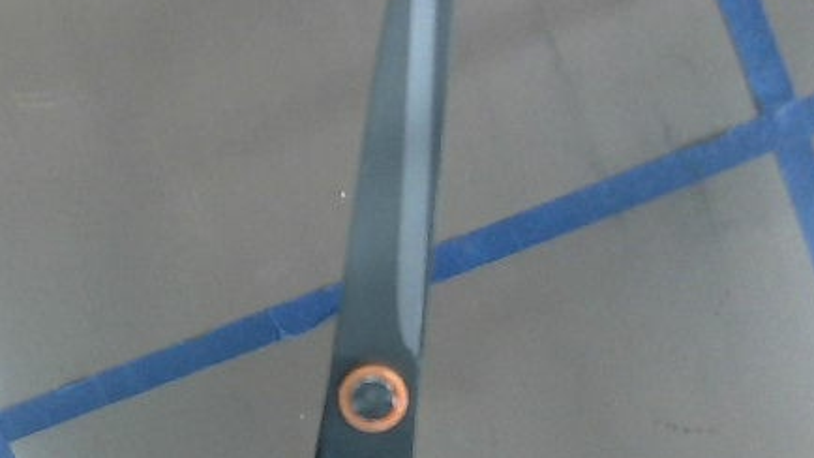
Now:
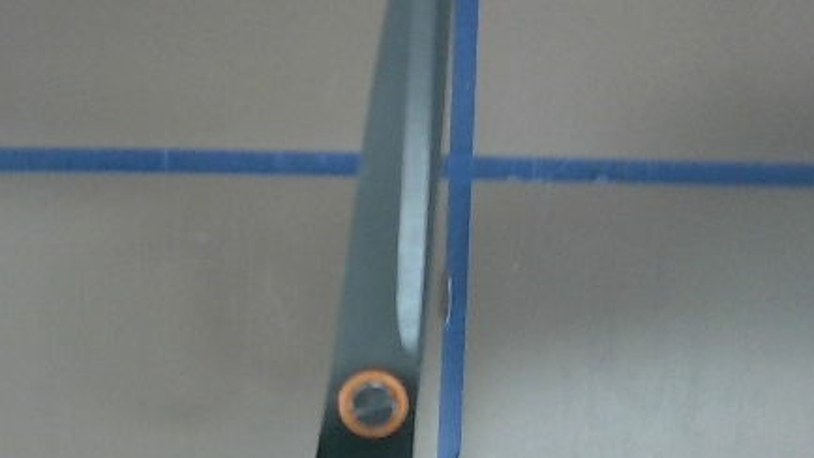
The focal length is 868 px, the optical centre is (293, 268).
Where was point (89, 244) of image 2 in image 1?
out of view
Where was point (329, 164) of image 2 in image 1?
out of view
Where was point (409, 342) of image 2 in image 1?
moved
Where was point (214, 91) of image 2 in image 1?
out of view
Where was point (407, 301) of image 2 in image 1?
moved
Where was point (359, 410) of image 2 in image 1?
moved
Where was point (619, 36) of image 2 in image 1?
out of view
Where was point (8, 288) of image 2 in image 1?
out of view
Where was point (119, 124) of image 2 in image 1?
out of view
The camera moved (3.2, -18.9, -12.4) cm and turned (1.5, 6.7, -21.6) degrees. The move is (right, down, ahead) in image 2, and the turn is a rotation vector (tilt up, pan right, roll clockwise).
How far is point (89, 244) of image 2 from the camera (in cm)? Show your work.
Match in image 1: out of view, so can't triangulate
Estimated depth: about 35.7 cm
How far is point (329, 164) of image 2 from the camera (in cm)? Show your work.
Match in image 1: out of view, so can't triangulate
Estimated depth: about 35.8 cm
